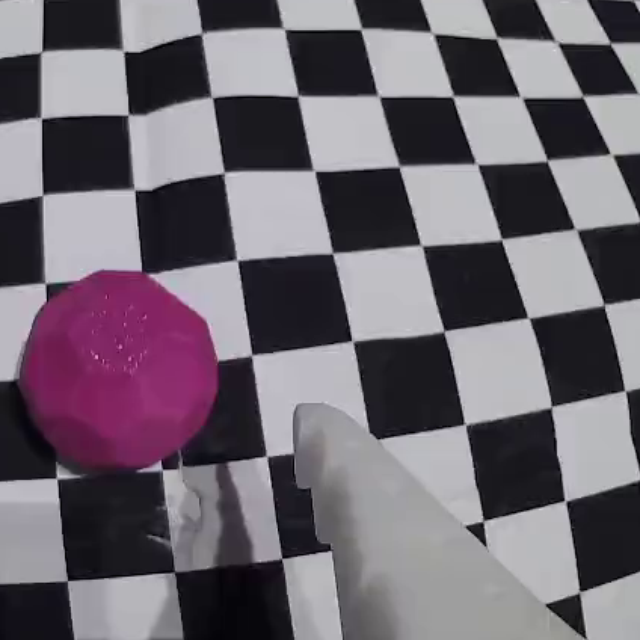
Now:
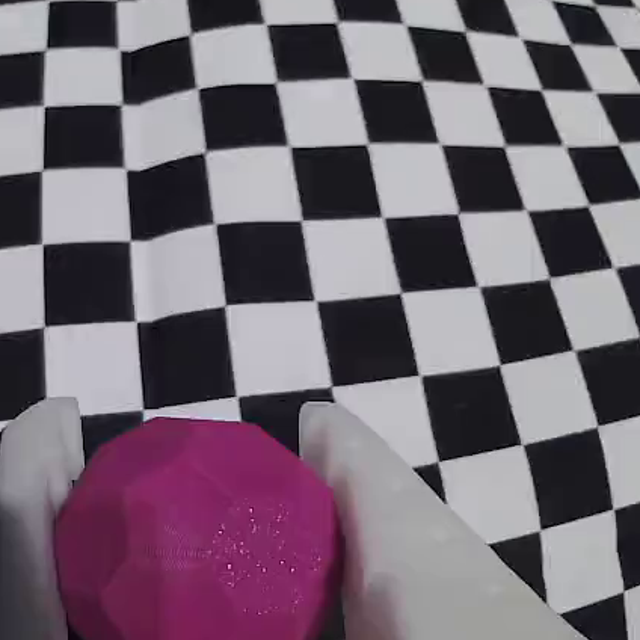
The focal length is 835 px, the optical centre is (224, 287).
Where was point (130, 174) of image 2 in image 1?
[128, 55]
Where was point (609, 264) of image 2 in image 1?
[606, 151]
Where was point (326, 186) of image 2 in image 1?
[322, 65]
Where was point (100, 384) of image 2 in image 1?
[98, 246]
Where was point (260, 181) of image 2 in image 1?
[256, 60]
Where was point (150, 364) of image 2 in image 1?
[148, 230]
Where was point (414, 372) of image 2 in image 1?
[416, 241]
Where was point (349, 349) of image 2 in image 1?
[349, 218]
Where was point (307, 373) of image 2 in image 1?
[307, 240]
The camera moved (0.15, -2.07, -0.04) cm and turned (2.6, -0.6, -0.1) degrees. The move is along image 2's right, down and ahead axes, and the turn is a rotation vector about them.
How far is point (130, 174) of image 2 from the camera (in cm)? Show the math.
Match in image 1: (128, 55)
Lens distortion: too large to triangulate
Depth ~ 19.8 cm
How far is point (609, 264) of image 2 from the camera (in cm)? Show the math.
Match in image 1: (606, 151)
Lens distortion: too large to triangulate
Depth ~ 19.2 cm
